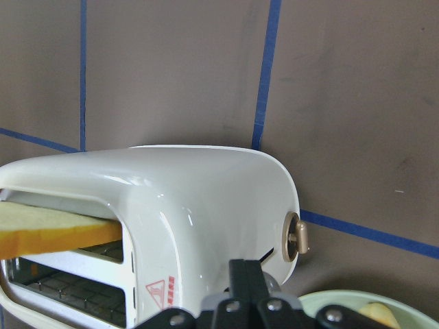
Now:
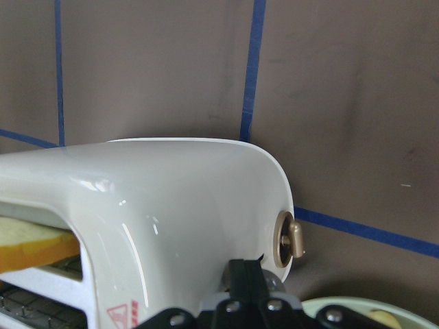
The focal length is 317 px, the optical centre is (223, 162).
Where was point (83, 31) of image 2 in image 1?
[107, 46]
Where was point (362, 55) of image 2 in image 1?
[362, 77]
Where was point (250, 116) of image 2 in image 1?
[261, 127]
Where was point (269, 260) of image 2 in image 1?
[278, 254]
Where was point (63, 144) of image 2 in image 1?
[84, 149]
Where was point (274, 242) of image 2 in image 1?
[282, 239]
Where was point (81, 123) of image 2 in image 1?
[103, 129]
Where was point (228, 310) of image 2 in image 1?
on the gripper
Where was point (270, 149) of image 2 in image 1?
[279, 157]
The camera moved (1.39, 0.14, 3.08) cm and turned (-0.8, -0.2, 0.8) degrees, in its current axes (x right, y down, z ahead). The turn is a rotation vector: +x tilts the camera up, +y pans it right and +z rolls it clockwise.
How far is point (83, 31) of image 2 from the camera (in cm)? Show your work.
Same point in image 1: (107, 46)
Lens distortion: small
Without the rotation = (107, 46) rotated by (0.8, 0.2, -0.8) degrees = (106, 43)
Shift in x = 106 - 83 = 23 px
Pixels from centre = 106 - 223 = -117 px
Depth = (focal length · move right - pixels from centre · move ahead) / shift = (317 · 1.39 - (-117) · 3.08) / 23 = (440.63 - (-360.36)) / 23 = 800.99 / 23 = 34.8 cm
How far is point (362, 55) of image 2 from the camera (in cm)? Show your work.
Same point in image 1: (362, 77)
Lens distortion: small
Without the rotation = (362, 77) rotated by (0.8, 0.2, -0.8) degrees = (363, 70)
Shift in y = 70 - 55 = 15 px
Pixels from centre = 70 - 162 = -92 px
Depth = (focal length · move down - pixels from centre · move ahead) / shift = (317 · 0.14 - (-92) · 3.08) / 15 = (44.38 - (-283.36)) / 15 = 327.74 / 15 = 21.8 cm
